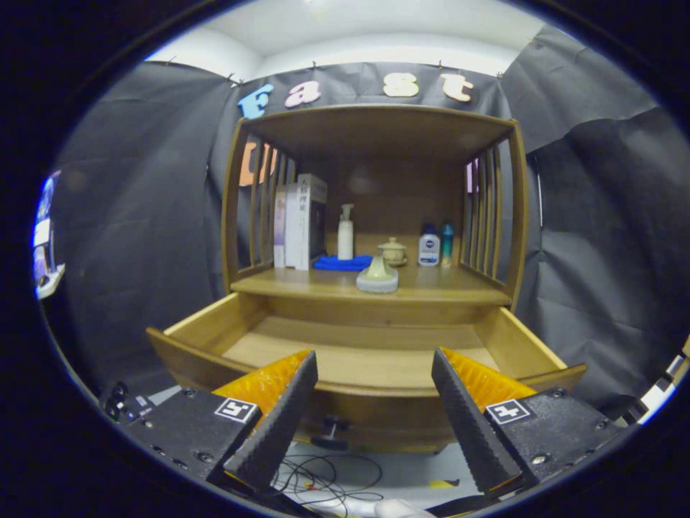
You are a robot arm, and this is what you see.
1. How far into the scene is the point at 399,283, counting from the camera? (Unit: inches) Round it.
18 inches
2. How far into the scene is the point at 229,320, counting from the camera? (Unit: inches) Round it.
16 inches
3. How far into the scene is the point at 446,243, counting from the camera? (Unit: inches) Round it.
25 inches
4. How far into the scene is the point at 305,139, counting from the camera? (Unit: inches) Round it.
20 inches
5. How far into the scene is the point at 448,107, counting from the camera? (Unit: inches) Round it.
34 inches
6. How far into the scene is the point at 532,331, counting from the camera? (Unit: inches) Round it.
27 inches
